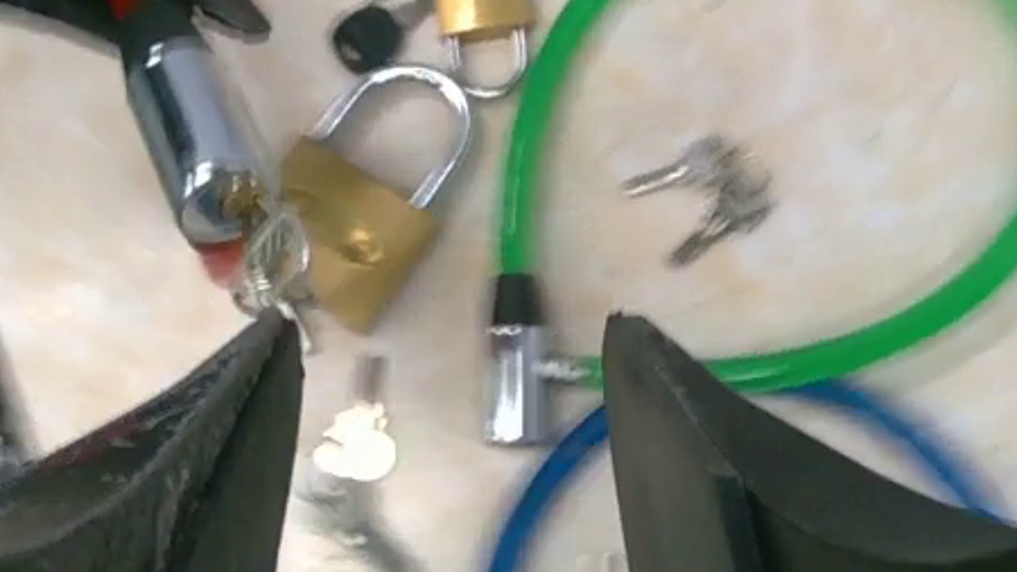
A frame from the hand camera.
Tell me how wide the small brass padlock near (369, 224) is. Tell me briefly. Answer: About 9.2 cm across.
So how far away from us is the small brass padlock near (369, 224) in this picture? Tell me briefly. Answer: Roughly 35.6 cm from the viewpoint.
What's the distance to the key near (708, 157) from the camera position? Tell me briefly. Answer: 35.9 cm, roughly.
